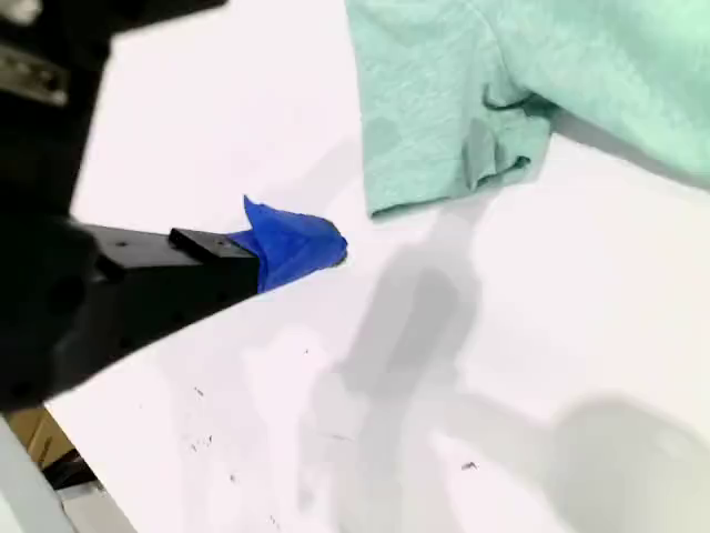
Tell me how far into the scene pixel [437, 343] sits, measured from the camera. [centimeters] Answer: About 14.2 centimeters from the camera.
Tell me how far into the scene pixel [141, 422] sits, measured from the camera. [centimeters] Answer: About 22.4 centimeters from the camera.
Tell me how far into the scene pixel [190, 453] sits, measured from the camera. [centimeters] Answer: About 20.4 centimeters from the camera.
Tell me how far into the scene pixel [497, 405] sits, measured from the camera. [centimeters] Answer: About 13.2 centimeters from the camera.
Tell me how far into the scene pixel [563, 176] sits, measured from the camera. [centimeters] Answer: About 12.5 centimeters from the camera.
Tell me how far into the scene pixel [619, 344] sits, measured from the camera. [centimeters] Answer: About 11.6 centimeters from the camera.
